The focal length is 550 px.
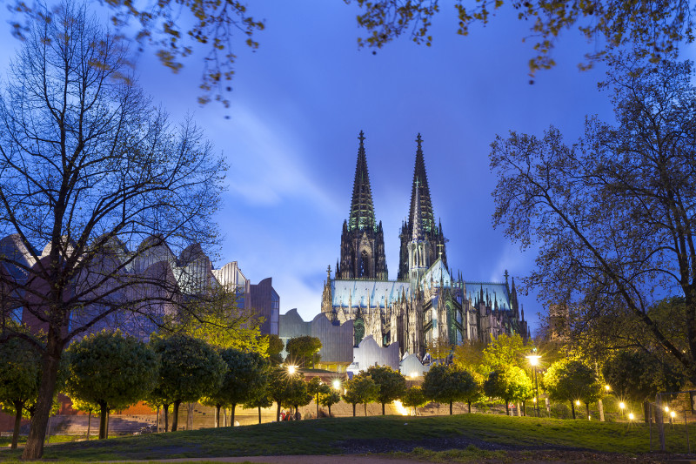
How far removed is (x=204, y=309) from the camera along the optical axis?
1535 cm

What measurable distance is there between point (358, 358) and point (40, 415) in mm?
66924

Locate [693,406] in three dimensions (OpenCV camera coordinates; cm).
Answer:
(1292, 653, 2041)

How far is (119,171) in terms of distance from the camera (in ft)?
51.0

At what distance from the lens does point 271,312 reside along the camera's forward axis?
7056cm

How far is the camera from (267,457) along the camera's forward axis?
17.7 m

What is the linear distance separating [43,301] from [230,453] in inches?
320

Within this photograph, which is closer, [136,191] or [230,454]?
[136,191]

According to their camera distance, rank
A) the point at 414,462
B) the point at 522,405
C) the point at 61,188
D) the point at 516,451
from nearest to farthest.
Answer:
the point at 61,188
the point at 414,462
the point at 516,451
the point at 522,405

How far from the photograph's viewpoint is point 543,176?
17.6 metres

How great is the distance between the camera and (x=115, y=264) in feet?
53.3

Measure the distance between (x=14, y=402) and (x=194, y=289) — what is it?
1425cm

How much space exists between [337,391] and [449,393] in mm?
12444

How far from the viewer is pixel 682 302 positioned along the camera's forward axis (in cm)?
1852

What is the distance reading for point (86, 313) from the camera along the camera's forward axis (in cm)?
1536

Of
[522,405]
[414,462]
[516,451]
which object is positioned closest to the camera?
[414,462]

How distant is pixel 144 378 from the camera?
24.3 metres

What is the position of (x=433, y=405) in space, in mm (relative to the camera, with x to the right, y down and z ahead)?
(9416, 19023, 60031)

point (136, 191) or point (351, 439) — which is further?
point (351, 439)

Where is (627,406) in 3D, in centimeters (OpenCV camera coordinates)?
(2009, 1250, 3925)

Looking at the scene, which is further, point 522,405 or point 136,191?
point 522,405

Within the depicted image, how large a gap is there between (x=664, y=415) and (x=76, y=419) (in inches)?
1520

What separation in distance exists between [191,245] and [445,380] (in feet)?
103
